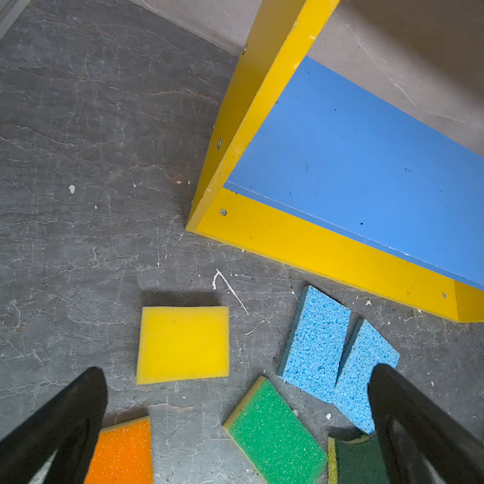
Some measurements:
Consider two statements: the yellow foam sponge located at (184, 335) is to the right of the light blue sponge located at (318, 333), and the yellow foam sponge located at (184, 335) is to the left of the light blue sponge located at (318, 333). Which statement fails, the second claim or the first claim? The first claim
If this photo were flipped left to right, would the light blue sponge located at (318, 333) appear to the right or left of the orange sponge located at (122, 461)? Left
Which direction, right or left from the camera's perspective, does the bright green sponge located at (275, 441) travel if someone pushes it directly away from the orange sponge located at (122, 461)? Right
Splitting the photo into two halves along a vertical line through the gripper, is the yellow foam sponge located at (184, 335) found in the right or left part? Left
